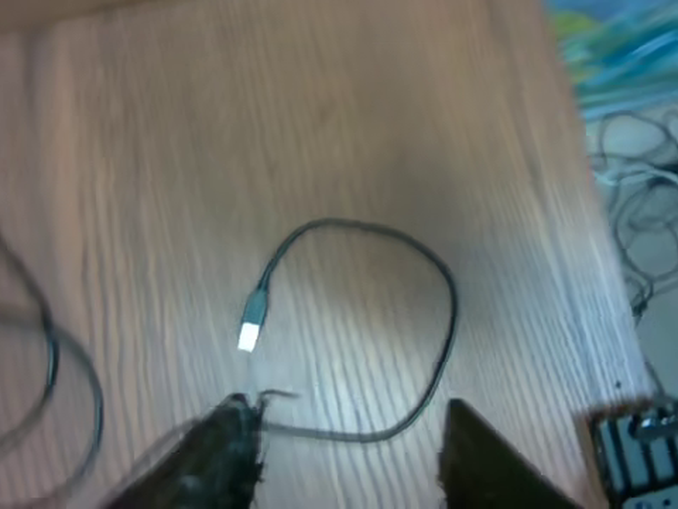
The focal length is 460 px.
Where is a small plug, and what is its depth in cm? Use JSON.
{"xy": [257, 301], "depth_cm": 35.2}
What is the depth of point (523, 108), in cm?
37.1
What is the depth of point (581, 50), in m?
0.751
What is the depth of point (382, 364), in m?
0.356
